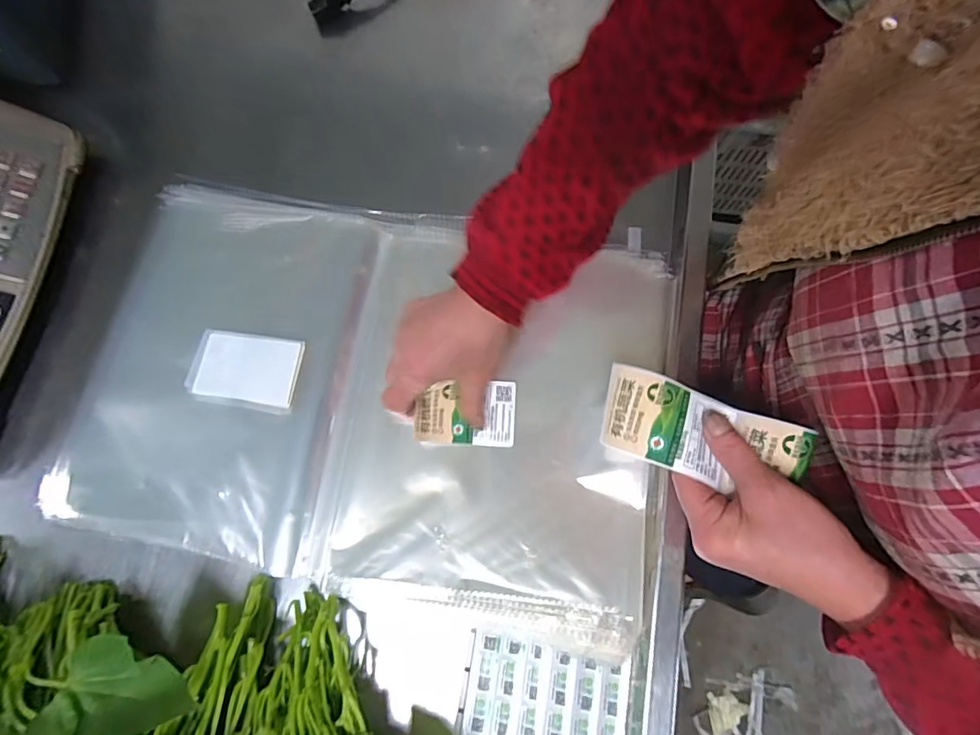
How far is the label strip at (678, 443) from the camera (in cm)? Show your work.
Edge pixels: (606, 395), (808, 468)
Physical size: about 14.3 cm
Apparent size = sqrt((808 - 606)^2 + (468 - 395)^2) = 215 px
Focal length: about 480 px
Distance = focal length * physical size / apparent size = 480 * 14.3 / 215 = 31.9 cm
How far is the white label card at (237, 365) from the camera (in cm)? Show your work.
Edge pixels: (193, 360), (297, 377)
Physical size: about 9.3 cm
Apparent size = sqrt((297 - 193)^2 + (377 - 360)^2) = 105 px
Distance = focal length * physical size / apparent size = 480 * 9.3 / 105 = 42.5 cm
